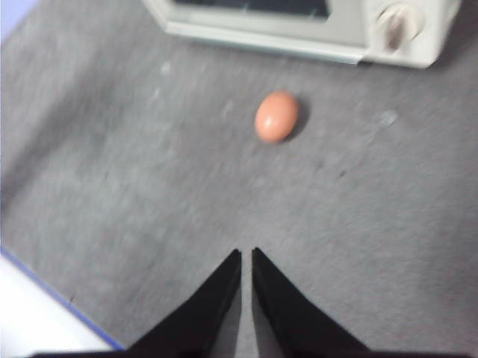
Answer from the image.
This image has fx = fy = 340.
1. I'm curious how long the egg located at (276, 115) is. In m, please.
0.061 m
